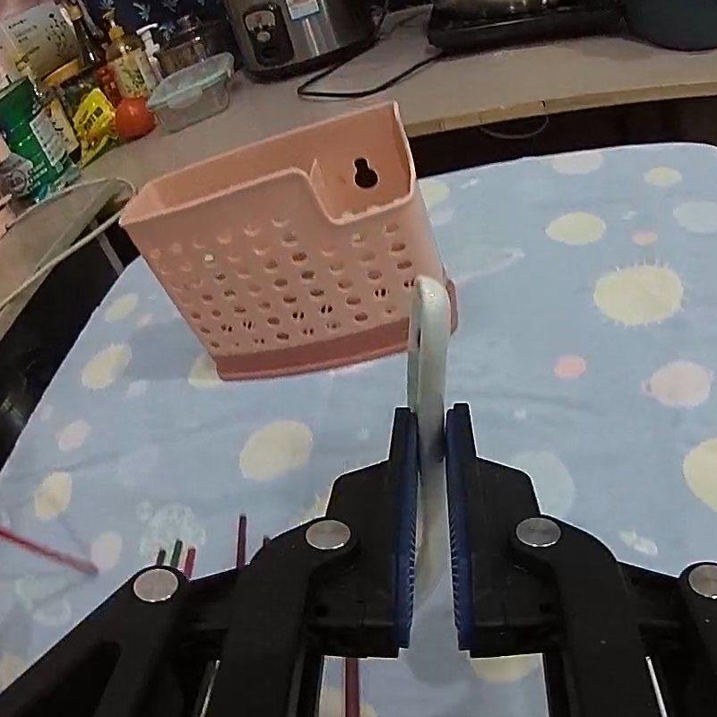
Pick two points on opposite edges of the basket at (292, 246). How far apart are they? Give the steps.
True size ≈ 15.9 cm
Opposite edges: (253, 144), (322, 367)
Size in the image = √((322 - 253)² + (367 - 144)²) = 233 px
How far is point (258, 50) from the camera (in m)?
0.828
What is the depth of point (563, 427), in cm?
29.3
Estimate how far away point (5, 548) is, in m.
0.301
